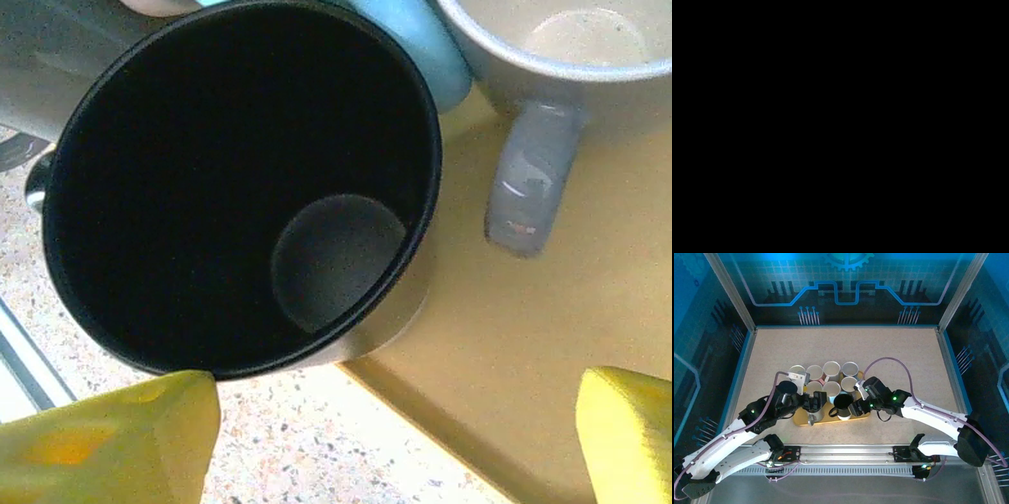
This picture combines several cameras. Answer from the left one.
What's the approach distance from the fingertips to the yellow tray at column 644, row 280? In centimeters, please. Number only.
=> 7.7
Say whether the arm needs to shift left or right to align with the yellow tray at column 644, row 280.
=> right
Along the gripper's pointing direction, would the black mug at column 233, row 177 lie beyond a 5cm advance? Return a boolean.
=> true
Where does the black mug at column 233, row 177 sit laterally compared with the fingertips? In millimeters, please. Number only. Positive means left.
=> 53
